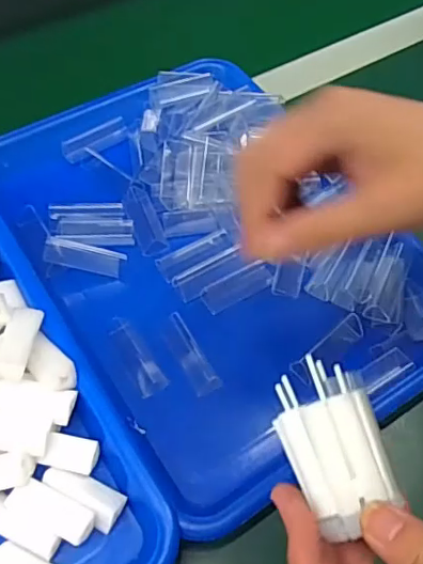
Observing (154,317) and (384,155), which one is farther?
(154,317)

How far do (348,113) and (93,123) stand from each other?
265 mm

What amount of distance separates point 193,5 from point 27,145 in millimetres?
381

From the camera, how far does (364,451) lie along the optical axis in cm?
24.8

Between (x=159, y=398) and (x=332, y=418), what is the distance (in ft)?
0.51

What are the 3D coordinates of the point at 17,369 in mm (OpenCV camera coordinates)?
(-110, 49, 344)

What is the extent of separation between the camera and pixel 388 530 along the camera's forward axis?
0.23 m

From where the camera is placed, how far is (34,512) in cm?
32.5

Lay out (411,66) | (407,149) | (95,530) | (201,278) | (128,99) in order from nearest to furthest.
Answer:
(407,149) < (95,530) < (201,278) < (128,99) < (411,66)

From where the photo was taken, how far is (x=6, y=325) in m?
0.35

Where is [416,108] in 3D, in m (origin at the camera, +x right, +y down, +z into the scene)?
(0.098, -0.083, 0.280)

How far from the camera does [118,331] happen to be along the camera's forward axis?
1.303 ft

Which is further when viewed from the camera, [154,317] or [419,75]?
[419,75]

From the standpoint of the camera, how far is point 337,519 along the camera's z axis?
0.24m

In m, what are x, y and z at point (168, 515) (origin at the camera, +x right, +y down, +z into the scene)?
(-0.023, 0.122, 0.317)

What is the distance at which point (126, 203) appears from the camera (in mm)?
449

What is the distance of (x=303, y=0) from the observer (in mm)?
770

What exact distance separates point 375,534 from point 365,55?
18.91 inches

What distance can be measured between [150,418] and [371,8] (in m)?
0.64

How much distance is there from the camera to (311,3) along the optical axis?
0.77 metres

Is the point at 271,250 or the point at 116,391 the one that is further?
the point at 116,391

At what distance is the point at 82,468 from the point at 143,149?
10.02 inches

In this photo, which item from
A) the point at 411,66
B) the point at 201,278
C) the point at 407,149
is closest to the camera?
the point at 407,149
